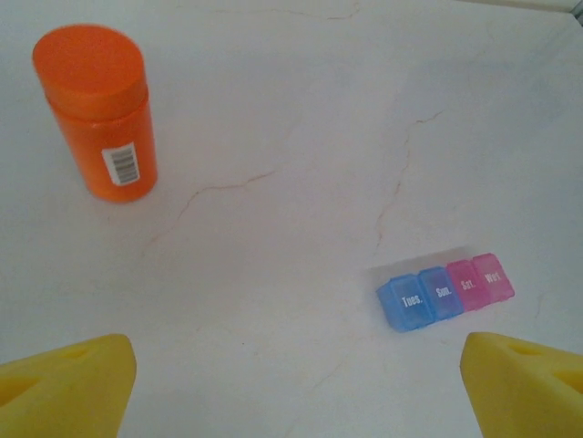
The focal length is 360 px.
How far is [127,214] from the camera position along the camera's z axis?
260mm

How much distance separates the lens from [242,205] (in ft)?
0.948

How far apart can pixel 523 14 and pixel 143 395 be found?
743 millimetres

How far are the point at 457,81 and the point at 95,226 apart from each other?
437mm

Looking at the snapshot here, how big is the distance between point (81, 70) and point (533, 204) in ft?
1.393

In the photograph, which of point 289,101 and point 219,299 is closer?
point 219,299

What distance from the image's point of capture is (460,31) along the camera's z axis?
1.657 feet

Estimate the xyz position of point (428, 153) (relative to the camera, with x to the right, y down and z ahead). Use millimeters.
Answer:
(143, -68, 375)

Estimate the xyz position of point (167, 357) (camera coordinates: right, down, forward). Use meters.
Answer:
(-0.079, 0.088, 0.226)

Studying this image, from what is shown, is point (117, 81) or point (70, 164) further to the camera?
point (70, 164)

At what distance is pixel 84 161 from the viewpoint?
216 millimetres

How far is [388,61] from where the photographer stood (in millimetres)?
427

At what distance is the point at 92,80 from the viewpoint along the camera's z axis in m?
0.173

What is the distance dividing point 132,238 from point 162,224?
0.023 metres

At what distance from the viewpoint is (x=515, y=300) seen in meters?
0.320

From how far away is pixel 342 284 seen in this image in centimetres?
28.2

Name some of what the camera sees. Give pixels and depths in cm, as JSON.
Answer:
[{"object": "strip", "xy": [446, 290], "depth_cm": 27.7}, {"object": "bottle", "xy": [98, 109], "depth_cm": 17.9}]

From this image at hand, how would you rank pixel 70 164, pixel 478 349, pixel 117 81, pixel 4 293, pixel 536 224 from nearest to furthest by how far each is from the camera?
pixel 478 349 < pixel 117 81 < pixel 4 293 < pixel 70 164 < pixel 536 224
